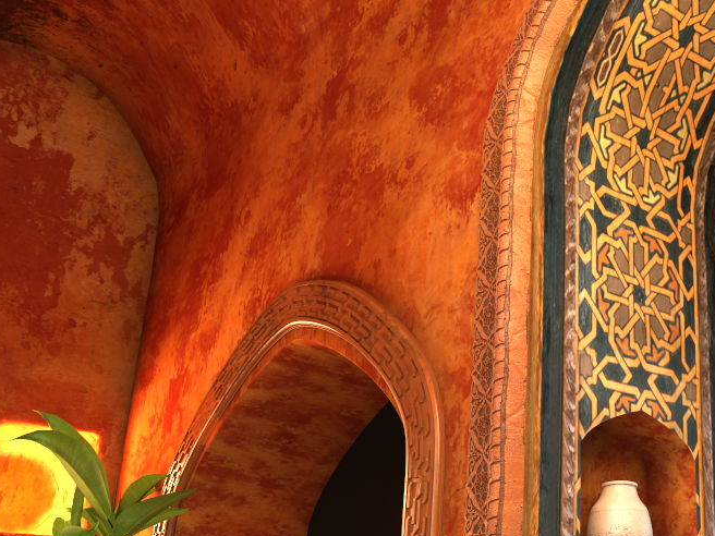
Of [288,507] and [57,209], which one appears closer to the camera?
[288,507]

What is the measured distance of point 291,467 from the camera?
577cm

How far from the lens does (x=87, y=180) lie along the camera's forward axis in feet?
24.2

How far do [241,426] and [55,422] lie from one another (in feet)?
3.30

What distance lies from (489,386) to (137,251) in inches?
182

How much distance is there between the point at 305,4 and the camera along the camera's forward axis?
5.60 metres

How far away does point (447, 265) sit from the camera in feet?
12.4

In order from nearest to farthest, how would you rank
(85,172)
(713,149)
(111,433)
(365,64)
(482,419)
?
1. (482,419)
2. (713,149)
3. (365,64)
4. (111,433)
5. (85,172)

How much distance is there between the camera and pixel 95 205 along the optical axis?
24.1ft

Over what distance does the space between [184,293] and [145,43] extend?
175cm

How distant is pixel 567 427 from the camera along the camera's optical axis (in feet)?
10.4

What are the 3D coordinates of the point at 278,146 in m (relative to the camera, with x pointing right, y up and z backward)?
(-0.45, 0.70, -5.77)

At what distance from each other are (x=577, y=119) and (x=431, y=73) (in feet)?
3.06

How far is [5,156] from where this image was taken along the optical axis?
23.5 feet

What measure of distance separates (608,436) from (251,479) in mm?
2724

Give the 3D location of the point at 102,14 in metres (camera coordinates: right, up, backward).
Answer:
(-1.65, 1.67, -6.94)

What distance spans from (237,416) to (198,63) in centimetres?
251

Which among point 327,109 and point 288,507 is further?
point 288,507

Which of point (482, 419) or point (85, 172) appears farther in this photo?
point (85, 172)

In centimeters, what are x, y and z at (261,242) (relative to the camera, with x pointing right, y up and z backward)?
(-53, 14, -563)

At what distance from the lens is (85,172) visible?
7382 mm

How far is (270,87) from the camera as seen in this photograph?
603 cm

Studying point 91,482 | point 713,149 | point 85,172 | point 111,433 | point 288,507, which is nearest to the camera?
point 713,149
